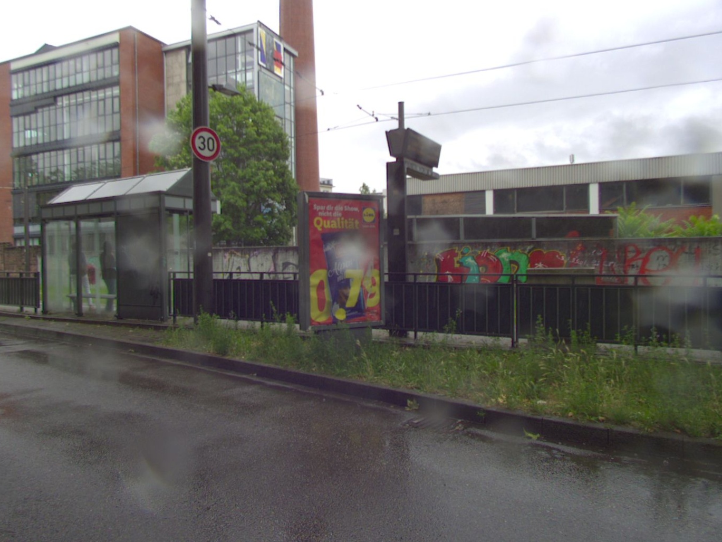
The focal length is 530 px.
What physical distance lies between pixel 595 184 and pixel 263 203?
19.8m

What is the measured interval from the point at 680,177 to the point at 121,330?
20505 millimetres

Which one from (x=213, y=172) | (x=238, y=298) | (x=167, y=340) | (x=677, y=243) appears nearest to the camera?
(x=167, y=340)

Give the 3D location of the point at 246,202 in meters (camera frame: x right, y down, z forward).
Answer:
(-7.08, -4.07, 31.90)

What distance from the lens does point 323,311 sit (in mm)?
7201

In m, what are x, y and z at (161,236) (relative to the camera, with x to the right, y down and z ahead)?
(-3.97, -0.67, 10.14)

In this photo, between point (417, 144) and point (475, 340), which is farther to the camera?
point (417, 144)

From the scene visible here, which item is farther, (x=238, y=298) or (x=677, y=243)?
(x=677, y=243)

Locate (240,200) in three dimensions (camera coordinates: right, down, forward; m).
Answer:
(-7.18, -4.03, 30.65)

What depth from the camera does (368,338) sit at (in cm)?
737

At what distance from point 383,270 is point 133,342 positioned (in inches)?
180

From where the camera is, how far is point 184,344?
8.44m

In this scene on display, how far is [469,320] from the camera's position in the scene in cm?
755

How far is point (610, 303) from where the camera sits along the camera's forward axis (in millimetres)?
6905

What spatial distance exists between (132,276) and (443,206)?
1624 cm

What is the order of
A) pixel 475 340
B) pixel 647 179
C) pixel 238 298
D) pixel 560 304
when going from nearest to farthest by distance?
pixel 560 304 < pixel 475 340 < pixel 238 298 < pixel 647 179

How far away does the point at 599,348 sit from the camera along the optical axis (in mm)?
6058

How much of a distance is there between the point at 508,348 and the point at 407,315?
58.5 inches

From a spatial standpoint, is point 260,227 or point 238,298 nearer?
point 238,298

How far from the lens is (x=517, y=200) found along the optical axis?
27043mm

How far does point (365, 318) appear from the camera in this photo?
755 cm

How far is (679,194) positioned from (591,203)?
18.0 ft

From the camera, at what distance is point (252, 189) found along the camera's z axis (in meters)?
31.3
